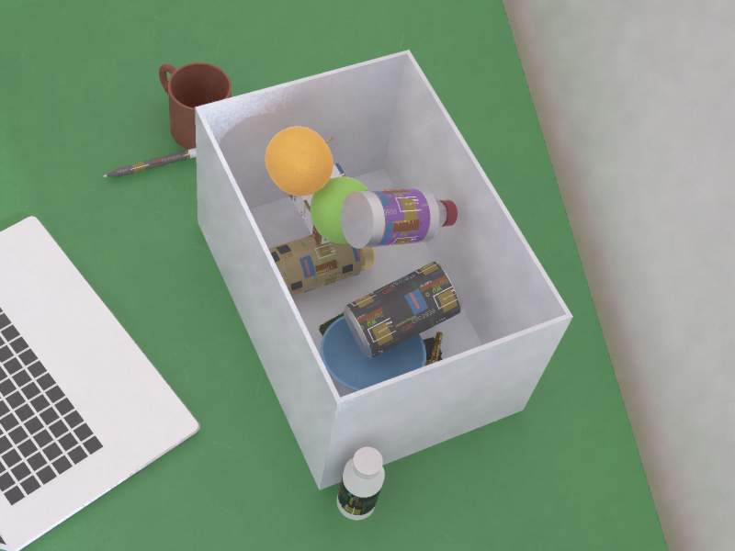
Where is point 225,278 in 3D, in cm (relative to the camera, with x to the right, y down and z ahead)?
(-17.0, 0.4, 135.6)

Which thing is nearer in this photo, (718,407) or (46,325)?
(718,407)

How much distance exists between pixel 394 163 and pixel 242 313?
0.284 m

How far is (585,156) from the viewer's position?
4.887 feet

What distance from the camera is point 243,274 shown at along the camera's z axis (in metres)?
1.258

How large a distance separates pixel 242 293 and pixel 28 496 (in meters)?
0.319

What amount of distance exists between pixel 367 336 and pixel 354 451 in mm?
131

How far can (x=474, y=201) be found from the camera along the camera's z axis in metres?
1.253

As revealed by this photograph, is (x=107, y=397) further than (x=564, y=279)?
No

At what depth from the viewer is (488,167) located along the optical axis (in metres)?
1.505

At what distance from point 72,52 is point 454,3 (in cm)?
55.3

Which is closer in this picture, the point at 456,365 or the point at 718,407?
the point at 456,365

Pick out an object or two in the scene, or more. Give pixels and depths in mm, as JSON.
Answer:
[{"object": "mug", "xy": [191, 93], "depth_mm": 1478}, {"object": "bottle", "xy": [394, 217], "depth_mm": 1197}]

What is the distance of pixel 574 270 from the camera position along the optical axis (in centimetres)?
143.3

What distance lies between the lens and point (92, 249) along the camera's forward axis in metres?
1.369

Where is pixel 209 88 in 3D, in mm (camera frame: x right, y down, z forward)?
(-207, -244, 1473)

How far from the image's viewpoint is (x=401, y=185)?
1443 mm

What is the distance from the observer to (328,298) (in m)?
1.366
